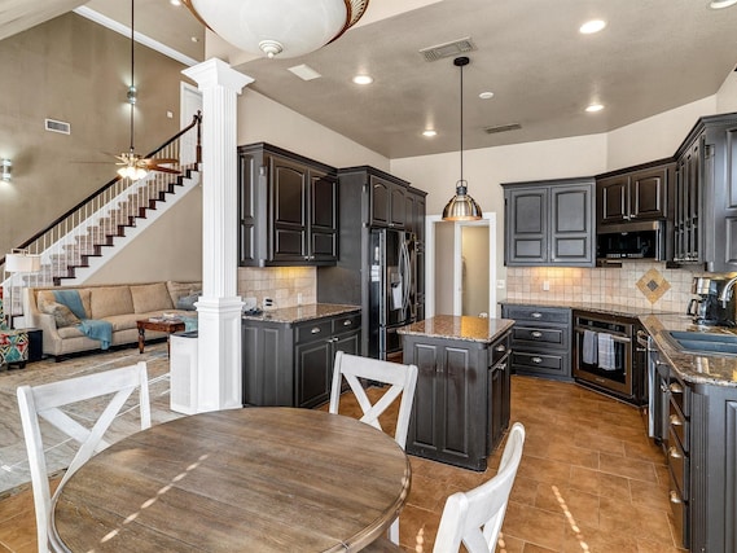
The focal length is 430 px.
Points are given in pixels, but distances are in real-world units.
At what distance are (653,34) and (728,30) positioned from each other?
48cm

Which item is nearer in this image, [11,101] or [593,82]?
[593,82]

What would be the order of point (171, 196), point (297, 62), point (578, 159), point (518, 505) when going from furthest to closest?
1. point (171, 196)
2. point (578, 159)
3. point (297, 62)
4. point (518, 505)

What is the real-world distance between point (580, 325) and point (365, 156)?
3563 mm

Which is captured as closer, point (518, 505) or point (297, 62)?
point (518, 505)

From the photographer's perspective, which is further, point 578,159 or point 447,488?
point 578,159

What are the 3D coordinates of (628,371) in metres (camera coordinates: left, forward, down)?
(-2.53, 4.23, 0.92)

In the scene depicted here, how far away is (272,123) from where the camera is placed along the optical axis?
442 cm

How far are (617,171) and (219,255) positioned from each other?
4202mm

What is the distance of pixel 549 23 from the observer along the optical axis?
2.94 metres

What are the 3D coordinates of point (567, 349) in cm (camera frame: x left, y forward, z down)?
(-230, 502, 84)

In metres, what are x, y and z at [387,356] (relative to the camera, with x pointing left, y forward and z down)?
(-0.23, 5.08, 0.94)

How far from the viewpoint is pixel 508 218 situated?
5.54 m

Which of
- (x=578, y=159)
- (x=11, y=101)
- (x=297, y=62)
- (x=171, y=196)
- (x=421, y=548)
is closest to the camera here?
(x=421, y=548)

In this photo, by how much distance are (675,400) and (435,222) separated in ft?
14.9

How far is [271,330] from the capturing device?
3.74 meters

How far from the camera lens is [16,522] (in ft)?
7.44

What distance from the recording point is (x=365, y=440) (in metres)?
1.51

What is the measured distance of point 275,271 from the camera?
451 cm

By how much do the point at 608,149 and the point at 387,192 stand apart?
280 centimetres

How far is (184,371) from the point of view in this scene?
3.77 meters

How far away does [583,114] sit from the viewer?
15.6 ft

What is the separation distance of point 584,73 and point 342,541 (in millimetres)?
4067
